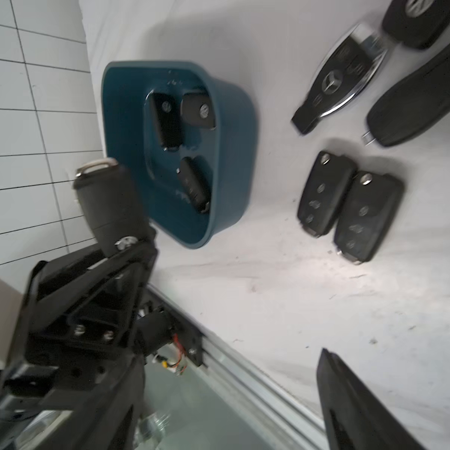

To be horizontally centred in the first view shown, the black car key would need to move left.
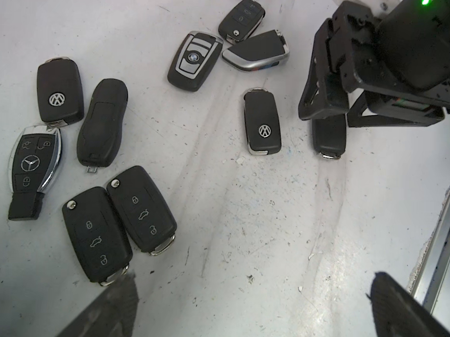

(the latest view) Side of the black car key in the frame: left.
